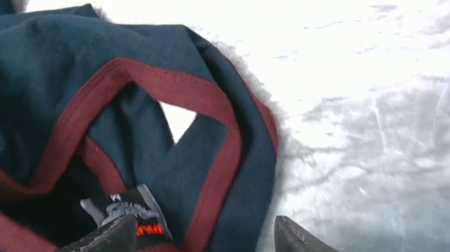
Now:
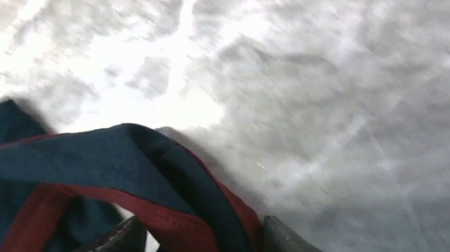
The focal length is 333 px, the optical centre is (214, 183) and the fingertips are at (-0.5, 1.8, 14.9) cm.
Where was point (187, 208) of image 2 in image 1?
[218, 83]
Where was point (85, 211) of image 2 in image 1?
[134, 99]
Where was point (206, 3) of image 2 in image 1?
out of view
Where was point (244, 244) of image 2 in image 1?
[262, 129]
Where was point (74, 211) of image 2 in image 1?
[127, 96]
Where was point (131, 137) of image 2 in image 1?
[183, 36]
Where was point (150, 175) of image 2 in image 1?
[194, 57]
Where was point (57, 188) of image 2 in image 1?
[122, 68]
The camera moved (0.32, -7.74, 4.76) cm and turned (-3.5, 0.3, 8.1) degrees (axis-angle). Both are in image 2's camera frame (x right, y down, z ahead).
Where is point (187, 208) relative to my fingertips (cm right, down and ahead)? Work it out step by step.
Match in image 1: (218, 83)
Lens distortion: small
Corrected for the turn = (218, 83) rotated by (3.5, -0.3, -8.1) degrees = (200, 61)
Shift in y = 61 - 208 = -147 px
Pixels from centre = 61 - 183 = -122 px
Depth = (focal length · move down - pixels from centre · move ahead) / shift = (333 · (-7.74) - (-122) · 4.76) / (-147) = (-2577.42 - (-580.72)) / (-147) = -1996.7 / (-147) = 13.6 cm
Right of the camera = (x - centre x) · depth / focal length = (187 - 214) · 13.6 / 333 = -1.1 cm
Down from the camera = (y - centre y) · depth / focal length = (208 - 183) · 13.6 / 333 = 1.0 cm
From the fingertips = (right, down, depth) - fingertips = (-1.1, 1.0, 13.6) - (-0.5, 1.8, 14.9) = (-0.6, -0.8, -1.3) cm
Between the fingers? maybe
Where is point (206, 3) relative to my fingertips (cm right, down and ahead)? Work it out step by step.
Match in image 1: out of view, so can't triangulate
Depth by eye ≈ 14.3 cm
Right of the camera = (x - centre x) · depth / focal length = (206 - 214) · 14.3 / 333 = -0.3 cm
Down from the camera = (y - centre y) · depth / focal length = (3 - 183) · 14.3 / 333 = -7.7 cm
From the fingertips = (right, down, depth) - fingertips = (-0.3, -7.7, 14.3) - (-0.5, 1.8, 14.9) = (0.2, -9.5, -0.6) cm
Between the fingers? no
